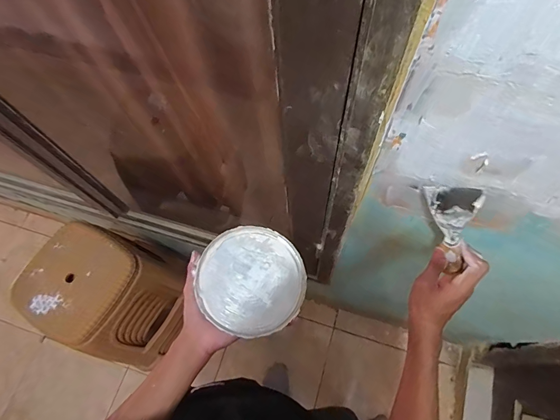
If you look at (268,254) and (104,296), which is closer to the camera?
(268,254)

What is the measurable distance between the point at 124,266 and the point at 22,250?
3.394ft

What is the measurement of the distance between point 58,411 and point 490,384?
1523 millimetres

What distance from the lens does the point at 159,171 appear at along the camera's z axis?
48.47 inches

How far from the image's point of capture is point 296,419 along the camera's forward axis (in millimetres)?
768

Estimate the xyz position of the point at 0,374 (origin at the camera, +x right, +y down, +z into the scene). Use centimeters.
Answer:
(-108.7, 63.9, 134.2)

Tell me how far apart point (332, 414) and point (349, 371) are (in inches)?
21.23

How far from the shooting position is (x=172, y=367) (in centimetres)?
45.0

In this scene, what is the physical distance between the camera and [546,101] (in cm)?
26.5

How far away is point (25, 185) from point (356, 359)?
131.0 cm

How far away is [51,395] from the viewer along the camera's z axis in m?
1.288

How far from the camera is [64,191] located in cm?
112.7

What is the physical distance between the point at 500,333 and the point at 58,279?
1265mm

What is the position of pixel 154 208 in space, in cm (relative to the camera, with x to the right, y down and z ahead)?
(-47.1, -0.5, 129.5)

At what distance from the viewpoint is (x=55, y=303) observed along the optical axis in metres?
0.855

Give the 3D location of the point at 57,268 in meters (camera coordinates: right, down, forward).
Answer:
(-0.567, 0.150, 0.881)

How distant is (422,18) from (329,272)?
78.9cm

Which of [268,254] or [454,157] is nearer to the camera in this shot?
[454,157]

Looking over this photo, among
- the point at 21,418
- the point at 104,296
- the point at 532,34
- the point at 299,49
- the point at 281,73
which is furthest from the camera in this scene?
the point at 21,418

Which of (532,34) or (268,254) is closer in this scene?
(532,34)

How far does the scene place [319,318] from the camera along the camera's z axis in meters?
1.443

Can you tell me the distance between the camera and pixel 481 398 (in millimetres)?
1163

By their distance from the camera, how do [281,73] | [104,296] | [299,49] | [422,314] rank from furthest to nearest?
[104,296] > [422,314] > [281,73] > [299,49]
